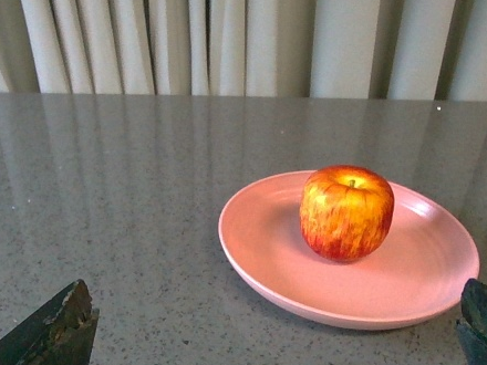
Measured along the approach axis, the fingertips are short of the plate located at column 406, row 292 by 6 inches.
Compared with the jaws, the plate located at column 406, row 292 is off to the right.
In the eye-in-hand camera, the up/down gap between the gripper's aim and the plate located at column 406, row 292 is 6 inches down.
